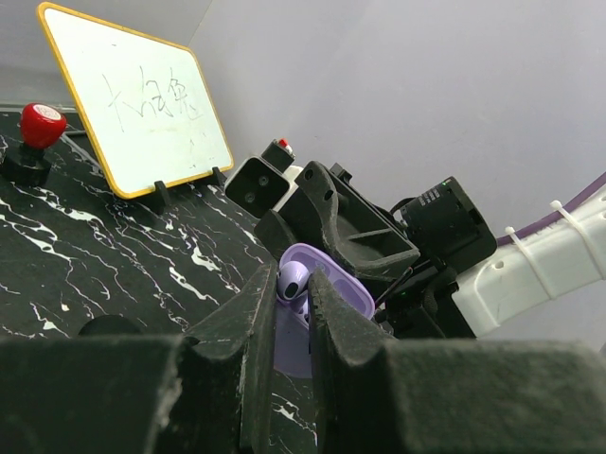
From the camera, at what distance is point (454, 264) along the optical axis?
30.9 centimetres

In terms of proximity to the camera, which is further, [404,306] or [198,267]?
[198,267]

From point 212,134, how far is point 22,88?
0.862 ft

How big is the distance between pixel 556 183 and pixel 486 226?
0.375 metres

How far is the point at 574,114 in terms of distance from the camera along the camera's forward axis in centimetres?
53.2

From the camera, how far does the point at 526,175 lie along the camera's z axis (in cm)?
57.1

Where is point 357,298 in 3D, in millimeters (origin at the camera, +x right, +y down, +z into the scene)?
(26, 30, 160)

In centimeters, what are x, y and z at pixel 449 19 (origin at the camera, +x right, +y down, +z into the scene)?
(23.0, -31.6, 55.2)

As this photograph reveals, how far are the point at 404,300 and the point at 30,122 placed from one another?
0.377 meters

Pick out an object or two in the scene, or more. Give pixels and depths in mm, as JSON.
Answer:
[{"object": "purple earbud", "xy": [292, 281], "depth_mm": 147}]

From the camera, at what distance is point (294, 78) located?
644mm

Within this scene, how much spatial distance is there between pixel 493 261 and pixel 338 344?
0.921ft

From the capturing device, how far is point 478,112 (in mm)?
570

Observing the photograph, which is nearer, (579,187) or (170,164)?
(170,164)

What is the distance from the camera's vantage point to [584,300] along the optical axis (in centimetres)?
60.7

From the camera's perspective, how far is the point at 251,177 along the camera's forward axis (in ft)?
0.973

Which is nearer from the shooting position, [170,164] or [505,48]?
[170,164]

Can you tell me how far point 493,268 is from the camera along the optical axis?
0.305 metres
